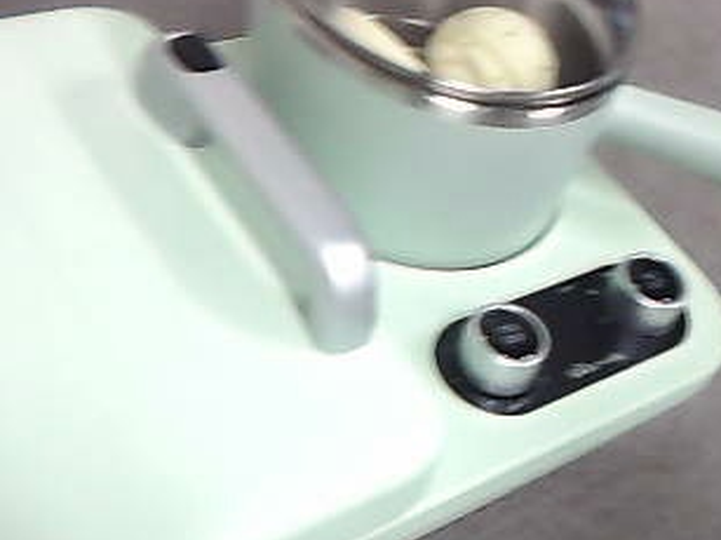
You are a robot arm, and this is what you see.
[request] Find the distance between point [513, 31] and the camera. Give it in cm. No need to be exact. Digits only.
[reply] 43
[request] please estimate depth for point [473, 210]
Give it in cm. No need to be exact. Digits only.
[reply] 43
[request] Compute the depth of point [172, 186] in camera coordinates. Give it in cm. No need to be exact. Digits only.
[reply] 40
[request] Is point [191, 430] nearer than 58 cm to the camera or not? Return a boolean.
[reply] true
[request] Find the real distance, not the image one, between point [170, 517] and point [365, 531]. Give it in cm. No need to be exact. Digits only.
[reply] 7
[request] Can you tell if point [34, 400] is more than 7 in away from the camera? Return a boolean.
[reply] true
